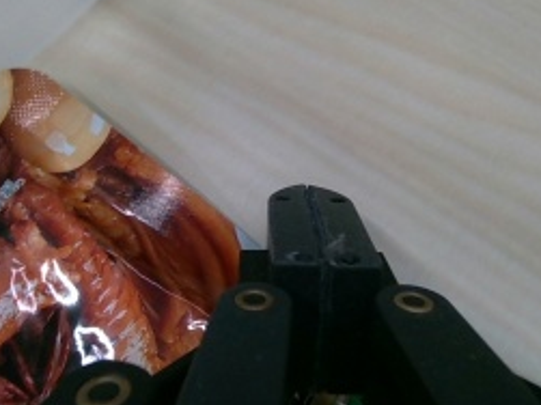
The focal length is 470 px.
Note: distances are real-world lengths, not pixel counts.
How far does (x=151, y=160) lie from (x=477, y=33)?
110mm

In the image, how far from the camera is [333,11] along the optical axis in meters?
0.148

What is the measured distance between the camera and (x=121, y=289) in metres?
0.088

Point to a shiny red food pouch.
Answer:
(5, 287)

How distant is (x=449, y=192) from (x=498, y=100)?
0.037 meters

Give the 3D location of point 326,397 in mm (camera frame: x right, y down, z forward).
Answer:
(10, 34, 82)

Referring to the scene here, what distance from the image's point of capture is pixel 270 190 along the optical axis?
0.124 meters

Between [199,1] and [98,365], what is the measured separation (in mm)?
119

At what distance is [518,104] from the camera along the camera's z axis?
14.1 cm

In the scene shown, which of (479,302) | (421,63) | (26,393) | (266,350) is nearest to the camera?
(266,350)

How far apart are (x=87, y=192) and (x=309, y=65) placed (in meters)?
0.076

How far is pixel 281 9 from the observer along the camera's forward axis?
14.6 centimetres

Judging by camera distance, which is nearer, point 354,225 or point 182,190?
point 354,225

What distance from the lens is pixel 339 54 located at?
0.464 ft

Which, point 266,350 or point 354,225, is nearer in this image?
point 266,350

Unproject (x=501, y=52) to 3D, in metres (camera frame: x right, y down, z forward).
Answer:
(0.073, -0.047, 0.148)

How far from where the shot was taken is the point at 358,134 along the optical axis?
0.433 feet

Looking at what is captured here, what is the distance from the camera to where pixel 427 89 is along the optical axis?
140 mm
